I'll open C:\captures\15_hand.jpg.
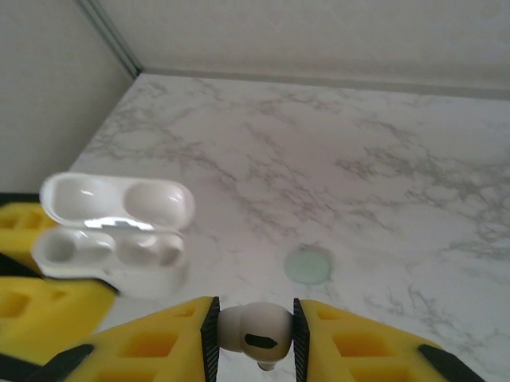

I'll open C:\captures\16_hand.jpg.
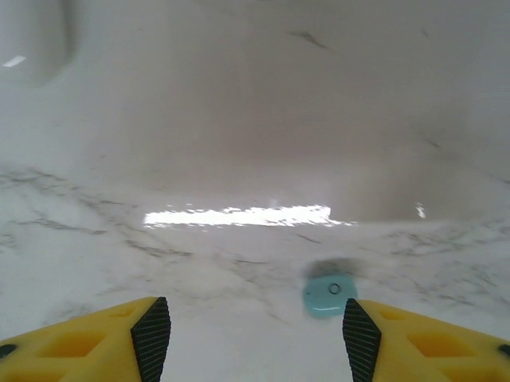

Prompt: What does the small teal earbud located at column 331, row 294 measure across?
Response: approx. 2.1 cm

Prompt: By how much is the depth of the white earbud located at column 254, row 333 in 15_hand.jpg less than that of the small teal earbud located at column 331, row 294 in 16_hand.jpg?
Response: 3.4 cm

